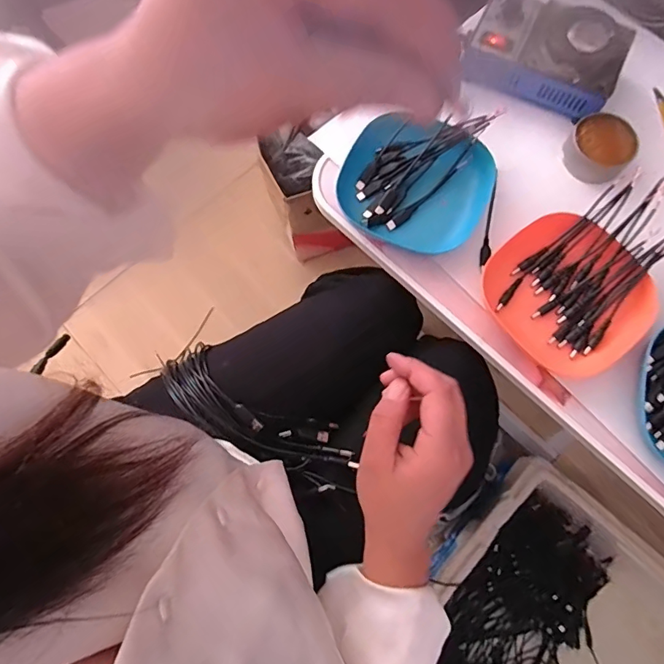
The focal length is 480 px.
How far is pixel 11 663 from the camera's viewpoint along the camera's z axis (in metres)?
0.171

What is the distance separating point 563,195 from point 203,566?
18.50 inches

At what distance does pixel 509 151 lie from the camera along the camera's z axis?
1.637ft

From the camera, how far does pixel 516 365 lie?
17.35 inches

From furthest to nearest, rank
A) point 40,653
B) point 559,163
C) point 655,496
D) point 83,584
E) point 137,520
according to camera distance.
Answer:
point 559,163
point 655,496
point 137,520
point 83,584
point 40,653

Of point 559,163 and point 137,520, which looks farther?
point 559,163

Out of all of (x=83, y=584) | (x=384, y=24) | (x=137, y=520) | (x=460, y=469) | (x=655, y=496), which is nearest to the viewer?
(x=384, y=24)

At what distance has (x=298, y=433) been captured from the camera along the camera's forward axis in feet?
1.643

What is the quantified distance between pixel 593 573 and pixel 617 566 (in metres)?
0.207

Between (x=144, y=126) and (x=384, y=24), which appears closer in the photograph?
(x=384, y=24)

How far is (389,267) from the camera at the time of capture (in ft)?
1.532

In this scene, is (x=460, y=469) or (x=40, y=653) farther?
(x=460, y=469)

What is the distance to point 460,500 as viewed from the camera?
78.3 cm

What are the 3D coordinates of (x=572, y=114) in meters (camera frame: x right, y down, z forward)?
(0.244, -0.220, 0.493)

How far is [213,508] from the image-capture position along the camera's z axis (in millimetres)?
294

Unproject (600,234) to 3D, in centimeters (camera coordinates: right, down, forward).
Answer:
(24.7, -8.9, 44.5)

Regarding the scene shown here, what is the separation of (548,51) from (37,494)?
56.8 cm

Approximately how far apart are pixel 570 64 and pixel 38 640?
597 millimetres

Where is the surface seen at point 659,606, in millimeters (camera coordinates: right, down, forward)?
(575, 482, 827)

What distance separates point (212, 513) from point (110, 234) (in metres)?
0.182

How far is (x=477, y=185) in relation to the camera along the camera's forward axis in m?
0.478

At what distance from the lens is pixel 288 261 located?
43.70 inches

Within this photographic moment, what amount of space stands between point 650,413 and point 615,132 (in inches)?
10.79
